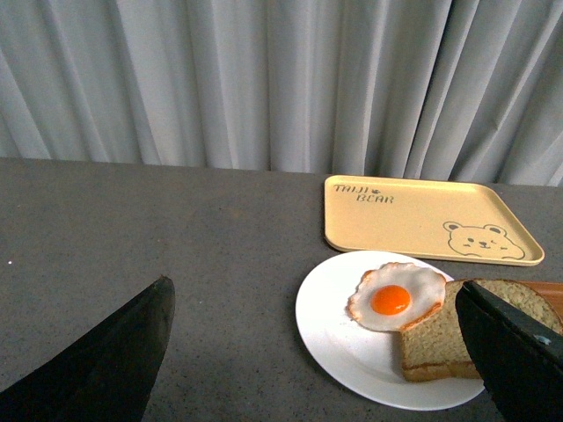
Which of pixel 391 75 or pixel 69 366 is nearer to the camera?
pixel 69 366

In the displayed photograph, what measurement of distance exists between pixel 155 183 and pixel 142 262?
0.260m

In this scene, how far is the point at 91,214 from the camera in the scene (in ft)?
1.913

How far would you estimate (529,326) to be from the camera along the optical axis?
0.077m

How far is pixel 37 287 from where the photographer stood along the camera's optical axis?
436mm

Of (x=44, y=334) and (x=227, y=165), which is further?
(x=227, y=165)

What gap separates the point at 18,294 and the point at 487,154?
2.618ft

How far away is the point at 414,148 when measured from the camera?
0.668 metres

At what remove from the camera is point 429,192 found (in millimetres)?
655

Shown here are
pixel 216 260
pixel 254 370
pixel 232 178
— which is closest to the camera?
pixel 254 370

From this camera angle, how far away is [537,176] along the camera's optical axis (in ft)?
2.237

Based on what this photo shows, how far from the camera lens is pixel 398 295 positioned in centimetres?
36.3

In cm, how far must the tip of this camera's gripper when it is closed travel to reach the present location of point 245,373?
26.9

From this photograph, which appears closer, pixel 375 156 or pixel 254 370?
pixel 254 370

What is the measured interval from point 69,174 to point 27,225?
205mm

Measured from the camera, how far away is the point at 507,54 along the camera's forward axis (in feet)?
1.848

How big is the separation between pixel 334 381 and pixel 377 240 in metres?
0.246

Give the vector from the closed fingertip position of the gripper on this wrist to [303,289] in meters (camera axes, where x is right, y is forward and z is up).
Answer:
(0.016, 0.297, -0.062)

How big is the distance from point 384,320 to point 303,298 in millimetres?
89

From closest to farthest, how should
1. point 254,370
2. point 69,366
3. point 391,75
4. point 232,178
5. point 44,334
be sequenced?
point 69,366 → point 254,370 → point 44,334 → point 391,75 → point 232,178

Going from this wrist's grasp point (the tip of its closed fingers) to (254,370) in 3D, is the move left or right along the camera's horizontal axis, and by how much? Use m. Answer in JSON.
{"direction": "left", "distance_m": 0.034}

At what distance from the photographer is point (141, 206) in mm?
611

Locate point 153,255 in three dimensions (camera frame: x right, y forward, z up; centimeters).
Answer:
(-17.8, 49.0, -5.5)

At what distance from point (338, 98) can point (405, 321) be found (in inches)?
17.25

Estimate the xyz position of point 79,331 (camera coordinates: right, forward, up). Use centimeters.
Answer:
(-21.8, 37.6, -12.5)

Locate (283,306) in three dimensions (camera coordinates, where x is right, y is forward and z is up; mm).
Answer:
(3, 409, -105)

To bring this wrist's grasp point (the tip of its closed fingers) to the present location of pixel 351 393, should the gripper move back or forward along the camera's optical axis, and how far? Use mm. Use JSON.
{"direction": "forward", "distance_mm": 216}
